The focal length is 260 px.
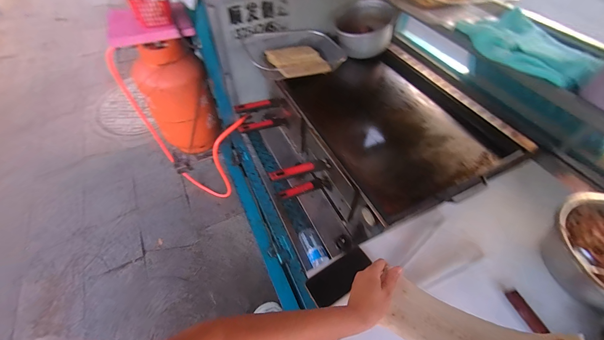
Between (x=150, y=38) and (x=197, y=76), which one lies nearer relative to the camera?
(x=150, y=38)

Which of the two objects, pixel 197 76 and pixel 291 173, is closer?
pixel 291 173

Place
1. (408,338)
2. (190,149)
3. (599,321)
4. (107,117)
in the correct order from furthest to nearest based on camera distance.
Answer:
(107,117) > (190,149) > (599,321) > (408,338)

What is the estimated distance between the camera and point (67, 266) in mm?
1419

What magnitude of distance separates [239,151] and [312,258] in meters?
0.627

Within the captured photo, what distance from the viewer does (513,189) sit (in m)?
0.720

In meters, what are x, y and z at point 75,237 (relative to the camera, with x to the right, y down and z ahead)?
(-1.325, 0.397, 1.508)

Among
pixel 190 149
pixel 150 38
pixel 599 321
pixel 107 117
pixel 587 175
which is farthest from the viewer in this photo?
pixel 107 117

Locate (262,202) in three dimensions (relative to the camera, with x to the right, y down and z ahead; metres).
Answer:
(-0.161, 0.131, 1.053)

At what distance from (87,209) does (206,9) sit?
1.493 meters

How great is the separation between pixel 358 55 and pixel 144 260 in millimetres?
1548

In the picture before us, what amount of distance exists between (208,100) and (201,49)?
1.036ft

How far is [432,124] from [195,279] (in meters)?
1.369

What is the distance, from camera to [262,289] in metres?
1.371

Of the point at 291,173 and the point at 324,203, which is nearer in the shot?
the point at 291,173

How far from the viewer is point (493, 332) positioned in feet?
1.216

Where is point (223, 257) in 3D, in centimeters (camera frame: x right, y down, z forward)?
(-44.3, 49.8, 146.2)

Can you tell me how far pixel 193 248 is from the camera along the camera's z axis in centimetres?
148.2

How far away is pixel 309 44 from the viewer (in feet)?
3.668

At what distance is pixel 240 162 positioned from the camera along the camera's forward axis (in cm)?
118.2

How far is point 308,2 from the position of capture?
104.0 centimetres

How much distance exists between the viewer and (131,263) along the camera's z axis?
1437 millimetres

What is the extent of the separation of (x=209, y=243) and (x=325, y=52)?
1197 mm
